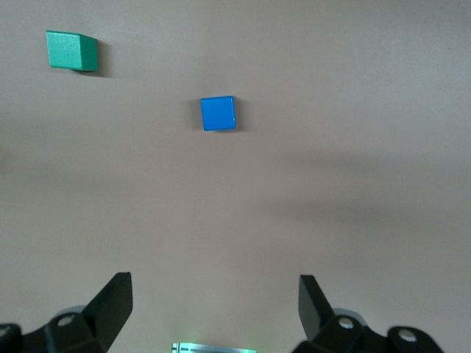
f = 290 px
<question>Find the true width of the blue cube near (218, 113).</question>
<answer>Edge to edge, the blue cube near (218, 113) spans 5.2 centimetres.</answer>
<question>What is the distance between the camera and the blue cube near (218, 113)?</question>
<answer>The distance between the lens and the blue cube near (218, 113) is 44.0 centimetres.</answer>
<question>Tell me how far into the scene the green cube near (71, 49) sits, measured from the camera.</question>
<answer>The camera is separated from the green cube near (71, 49) by 40.9 centimetres.</answer>
